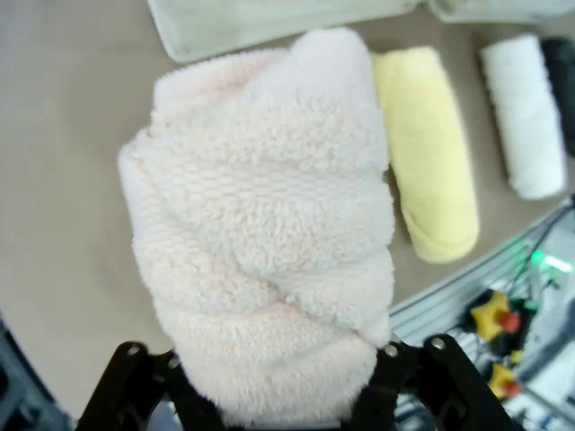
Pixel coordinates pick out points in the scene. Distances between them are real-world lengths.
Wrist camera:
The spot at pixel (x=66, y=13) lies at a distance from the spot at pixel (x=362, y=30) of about 327 millimetres.
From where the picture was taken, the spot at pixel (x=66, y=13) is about 232 millimetres away.
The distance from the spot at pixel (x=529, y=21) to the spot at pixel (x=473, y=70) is 126 millimetres.
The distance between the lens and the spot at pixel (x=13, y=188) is 270 millimetres.
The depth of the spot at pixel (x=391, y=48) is 318 millimetres.
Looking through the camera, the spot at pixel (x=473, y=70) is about 310 millimetres away.
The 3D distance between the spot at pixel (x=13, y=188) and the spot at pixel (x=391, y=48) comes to 454 millimetres.
